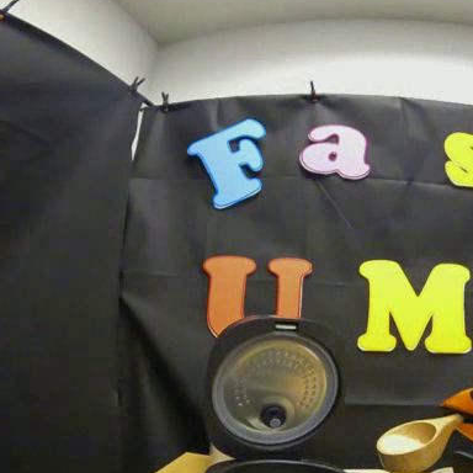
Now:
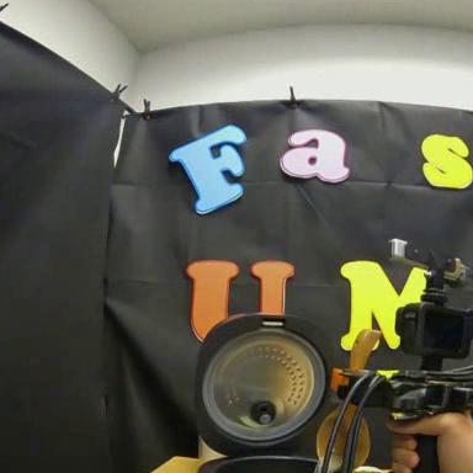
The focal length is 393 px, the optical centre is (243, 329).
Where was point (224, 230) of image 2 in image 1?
[242, 226]
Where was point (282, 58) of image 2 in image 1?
[303, 52]
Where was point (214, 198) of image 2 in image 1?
[233, 193]
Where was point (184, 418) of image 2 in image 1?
[196, 415]
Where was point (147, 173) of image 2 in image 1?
[165, 166]
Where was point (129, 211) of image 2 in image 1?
[147, 205]
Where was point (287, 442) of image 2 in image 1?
[296, 447]
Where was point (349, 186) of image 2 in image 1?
[369, 183]
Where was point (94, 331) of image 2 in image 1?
[109, 326]
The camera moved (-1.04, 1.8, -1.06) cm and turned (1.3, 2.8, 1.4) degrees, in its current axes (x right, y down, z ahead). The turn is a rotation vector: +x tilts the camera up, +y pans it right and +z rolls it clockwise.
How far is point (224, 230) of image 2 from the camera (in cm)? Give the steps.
Same point in image 1: (242, 226)
Lens distortion: too large to triangulate
Depth ~ 126.8 cm
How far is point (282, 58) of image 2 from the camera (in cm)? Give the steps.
Same point in image 1: (303, 52)
Lens distortion: too large to triangulate
Depth ~ 169.8 cm
